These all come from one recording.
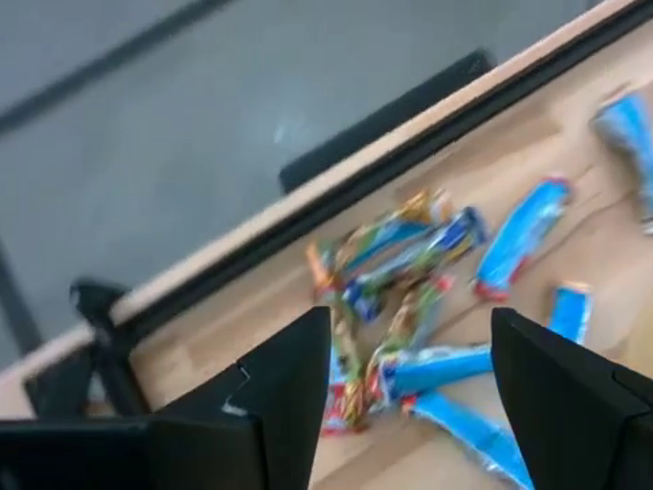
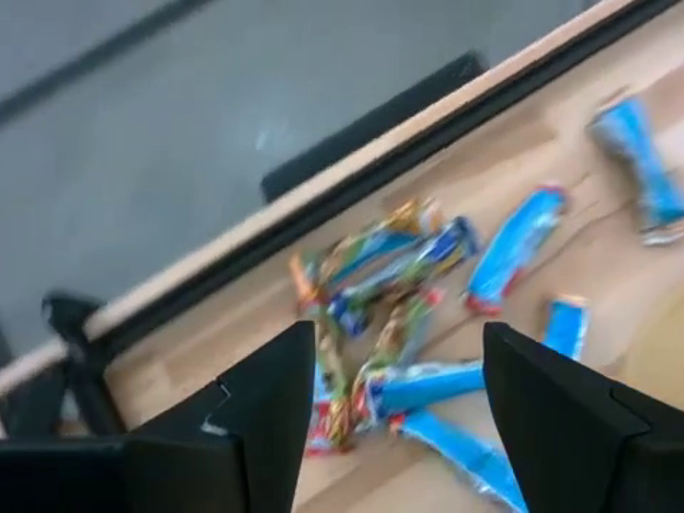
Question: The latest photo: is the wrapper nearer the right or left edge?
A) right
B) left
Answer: A

